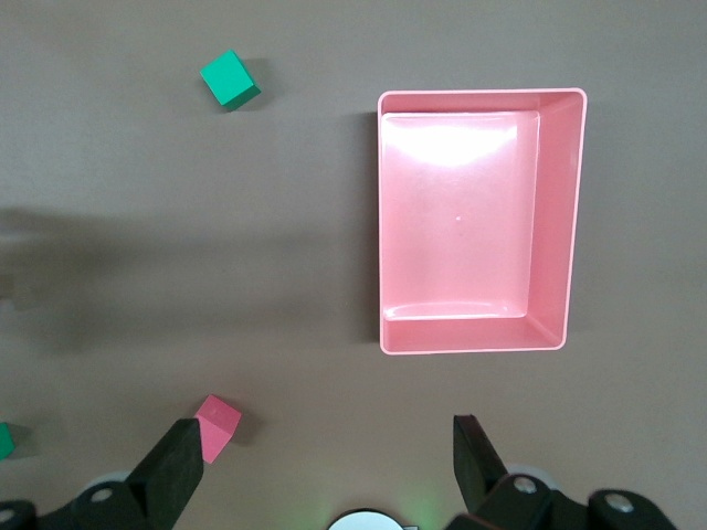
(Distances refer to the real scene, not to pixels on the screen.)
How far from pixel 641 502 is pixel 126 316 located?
0.685 meters

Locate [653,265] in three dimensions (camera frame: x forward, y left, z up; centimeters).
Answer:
(63.5, -44.7, 0.2)

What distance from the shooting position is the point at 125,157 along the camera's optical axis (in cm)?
58.9

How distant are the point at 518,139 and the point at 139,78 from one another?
20.50 inches

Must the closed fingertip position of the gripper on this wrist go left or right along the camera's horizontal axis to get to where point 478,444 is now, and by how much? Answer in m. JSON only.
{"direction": "right", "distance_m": 0.047}

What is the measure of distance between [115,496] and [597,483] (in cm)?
83.8

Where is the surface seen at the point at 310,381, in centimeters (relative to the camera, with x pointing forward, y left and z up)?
(67.1, 7.0, -18.0)

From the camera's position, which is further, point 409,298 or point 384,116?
point 409,298

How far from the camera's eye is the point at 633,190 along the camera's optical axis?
60.9 centimetres

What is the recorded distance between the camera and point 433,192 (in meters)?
0.605

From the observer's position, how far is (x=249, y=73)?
1.862 feet

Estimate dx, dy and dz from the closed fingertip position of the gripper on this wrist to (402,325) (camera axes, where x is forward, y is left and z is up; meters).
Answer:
(0.469, -0.080, -0.027)

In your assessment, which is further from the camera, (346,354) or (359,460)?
(359,460)

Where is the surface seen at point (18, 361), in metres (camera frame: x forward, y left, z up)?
(0.656, 0.523, -0.147)

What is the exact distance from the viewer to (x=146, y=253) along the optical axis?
2.036ft

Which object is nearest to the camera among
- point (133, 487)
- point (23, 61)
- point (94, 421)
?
point (133, 487)

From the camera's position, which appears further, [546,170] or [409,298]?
[409,298]

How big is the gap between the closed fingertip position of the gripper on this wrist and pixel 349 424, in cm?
56.0

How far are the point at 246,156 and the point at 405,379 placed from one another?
0.410m

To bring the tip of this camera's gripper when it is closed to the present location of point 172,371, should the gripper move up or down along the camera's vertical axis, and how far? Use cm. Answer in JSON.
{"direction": "down", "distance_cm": 10.4}

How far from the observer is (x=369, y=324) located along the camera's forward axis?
650 mm

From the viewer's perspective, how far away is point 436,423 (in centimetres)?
69.1

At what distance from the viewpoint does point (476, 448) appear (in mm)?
123

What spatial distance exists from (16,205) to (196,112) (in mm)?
295

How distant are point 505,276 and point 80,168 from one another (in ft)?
2.060

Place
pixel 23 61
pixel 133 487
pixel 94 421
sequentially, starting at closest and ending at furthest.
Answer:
1. pixel 133 487
2. pixel 23 61
3. pixel 94 421

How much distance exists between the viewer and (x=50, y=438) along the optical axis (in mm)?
687
